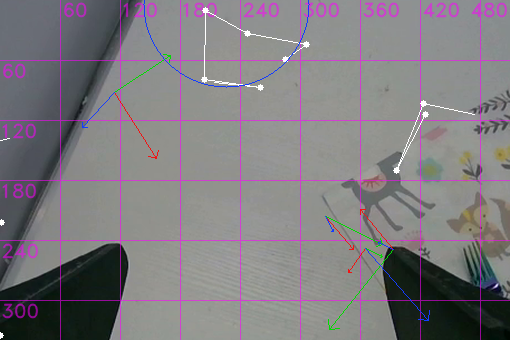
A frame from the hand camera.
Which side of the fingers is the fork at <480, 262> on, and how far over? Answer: The arm's lateral step to align the jaws with the fork at <480, 262> is 19.8cm right.
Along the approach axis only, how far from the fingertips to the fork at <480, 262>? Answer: In the pointing direction, the distance still to close between the jaws and the fork at <480, 262> is 13.2cm.
